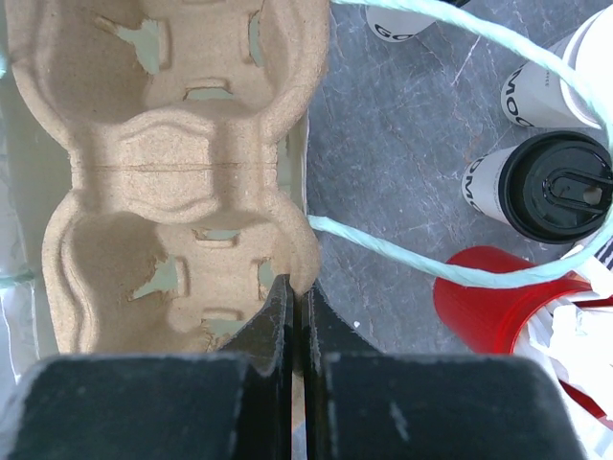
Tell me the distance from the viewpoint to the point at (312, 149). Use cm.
39.3 cm
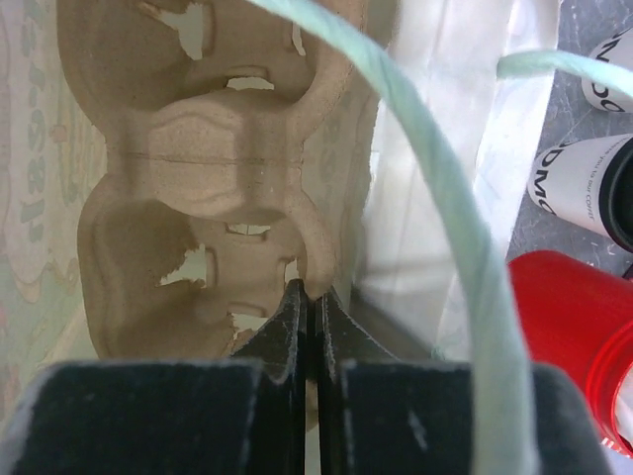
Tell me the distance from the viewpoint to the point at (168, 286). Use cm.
16.9 cm
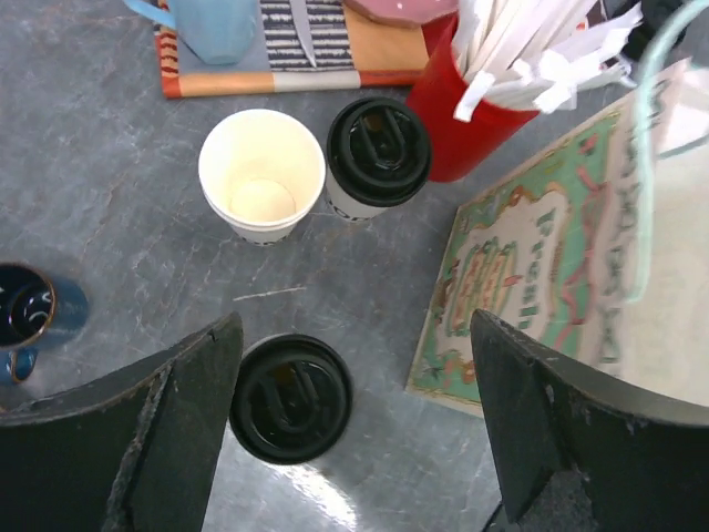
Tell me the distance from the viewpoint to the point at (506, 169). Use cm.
50.4 cm
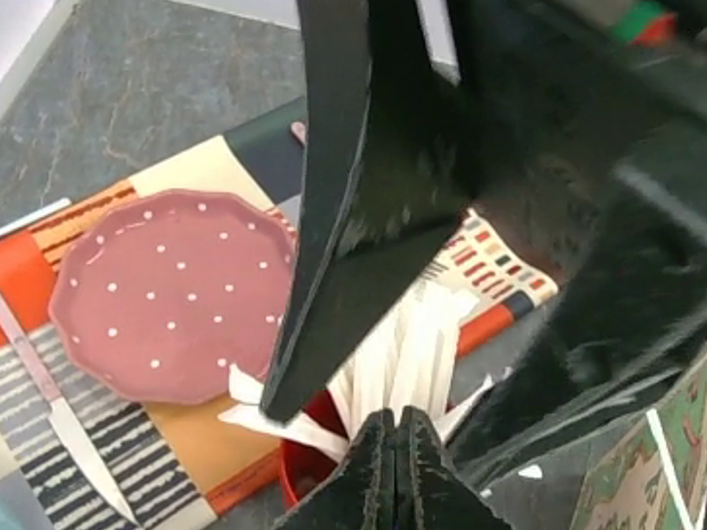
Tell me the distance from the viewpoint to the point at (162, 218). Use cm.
65.7 cm
